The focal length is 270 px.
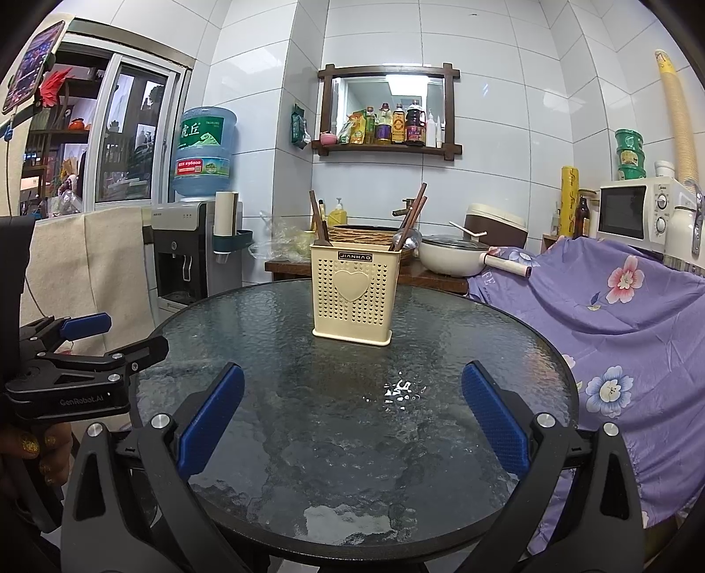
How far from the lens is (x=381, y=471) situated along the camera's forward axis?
0.654 ft

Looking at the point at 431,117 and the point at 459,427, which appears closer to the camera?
the point at 459,427

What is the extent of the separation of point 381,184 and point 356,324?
1078 millimetres

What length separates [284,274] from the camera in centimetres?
110.1

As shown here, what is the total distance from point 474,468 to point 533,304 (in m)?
0.731

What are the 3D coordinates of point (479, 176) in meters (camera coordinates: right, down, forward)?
(0.650, -0.549, 1.201)

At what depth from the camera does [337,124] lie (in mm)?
1325

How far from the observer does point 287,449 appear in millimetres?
219

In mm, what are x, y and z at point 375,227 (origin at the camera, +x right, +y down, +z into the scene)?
(118, -284, 1333)

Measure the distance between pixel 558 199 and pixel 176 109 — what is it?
2017 millimetres

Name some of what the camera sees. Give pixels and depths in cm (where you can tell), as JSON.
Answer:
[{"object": "white pot", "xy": [450, 255], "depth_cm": 90.6}, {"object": "microwave", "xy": [639, 211]}, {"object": "purple floral cloth", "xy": [616, 299]}]

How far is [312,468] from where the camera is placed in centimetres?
19.9

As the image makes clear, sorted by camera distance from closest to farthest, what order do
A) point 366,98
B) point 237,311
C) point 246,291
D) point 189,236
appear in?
point 237,311
point 246,291
point 189,236
point 366,98

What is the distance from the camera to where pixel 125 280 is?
2.762 feet

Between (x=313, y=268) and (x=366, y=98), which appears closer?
(x=313, y=268)

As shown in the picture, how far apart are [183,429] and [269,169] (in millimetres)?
1156

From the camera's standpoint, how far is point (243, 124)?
1018 mm

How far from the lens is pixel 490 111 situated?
3.559 ft
